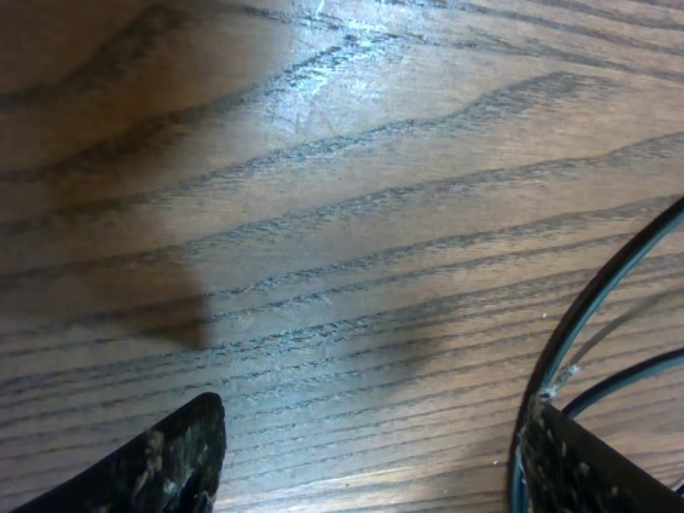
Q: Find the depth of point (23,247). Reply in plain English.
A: I'd estimate 9.2 cm.
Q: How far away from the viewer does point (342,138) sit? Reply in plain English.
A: Approximately 9.7 cm.
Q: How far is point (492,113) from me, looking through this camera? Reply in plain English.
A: It's 10.1 cm away.
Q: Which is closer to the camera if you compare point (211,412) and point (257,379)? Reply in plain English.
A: Pretty sure it's point (211,412).
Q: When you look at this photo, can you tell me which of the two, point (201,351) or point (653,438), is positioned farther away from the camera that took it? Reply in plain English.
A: Point (653,438) is the more distant one.
